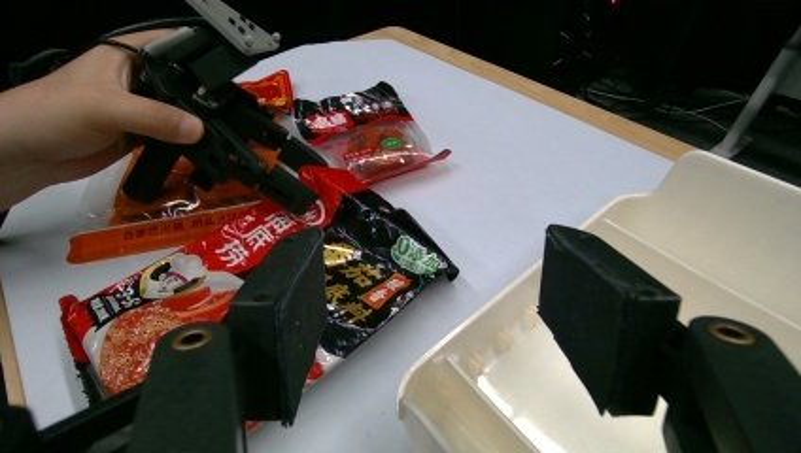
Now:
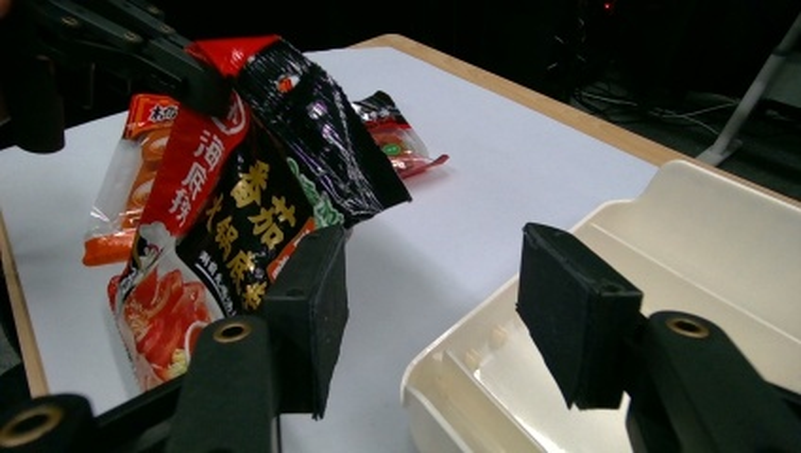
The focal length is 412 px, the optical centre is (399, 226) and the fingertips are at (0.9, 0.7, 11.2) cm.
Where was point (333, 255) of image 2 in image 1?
[307, 258]
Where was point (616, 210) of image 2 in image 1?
[630, 205]
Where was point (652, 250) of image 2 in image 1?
[669, 247]
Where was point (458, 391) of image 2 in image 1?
[459, 400]
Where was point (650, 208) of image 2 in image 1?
[667, 202]
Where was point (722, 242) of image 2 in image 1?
[746, 239]
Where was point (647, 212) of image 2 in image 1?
[663, 206]
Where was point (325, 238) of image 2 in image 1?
[301, 241]
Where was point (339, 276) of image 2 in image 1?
[314, 279]
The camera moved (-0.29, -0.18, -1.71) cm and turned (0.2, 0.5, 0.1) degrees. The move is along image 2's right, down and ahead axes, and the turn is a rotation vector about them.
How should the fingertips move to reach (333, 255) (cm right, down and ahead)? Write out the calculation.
Match in image 1: (307, 258)
Lens distortion: small
Corrected for the turn = (307, 258) rotated by (-0.2, -0.5, -0.1) degrees = (303, 260)
Disparity in x = 303 - 333 = -30 px
Pixels from centre = 303 - 399 = -96 px
Depth = (focal length × move right - pixels from centre × move ahead) / disparity = (412 × (-0.29) - (-96) × (-1.71)) / (-30) = (-119.48 - 164.16) / (-30) = -283.64 / (-30) = 9.5 cm
Right of the camera = (x - centre x) × depth / focal length = (333 - 399) × 9.5 / 412 = -1.5 cm
Down from the camera = (y - centre y) × depth / focal length = (255 - 226) × 9.5 / 412 = 0.7 cm
Offset = (right, down, depth) - fingertips = (-1.5, 0.7, 9.5) - (0.9, 0.7, 11.2) = (-2.4, 0.0, -1.7) cm
If I closed now, would that point be between the fingertips? maybe
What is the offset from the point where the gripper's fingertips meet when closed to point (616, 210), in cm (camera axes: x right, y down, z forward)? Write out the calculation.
Match in image 1: (630, 205)
Lens distortion: small
Corrected for the turn = (630, 205) rotated by (-0.2, -0.5, -0.1) degrees = (625, 206)
Disparity in x = 625 - 616 = 9 px, too small to triangulate
Depth ≈ 29.1 cm
Right of the camera = (x - centre x) × depth / focal length = (616 - 399) × 29.1 / 412 = 15.3 cm
Down from the camera = (y - centre y) × depth / focal length = (210 - 226) × 29.1 / 412 = -1.1 cm
Offset = (right, down, depth) - fingertips = (15.3, -1.1, 29.1) - (0.9, 0.7, 11.2) = (14.4, -1.8, 17.9) cm
If I closed now, would that point be between the fingertips? no
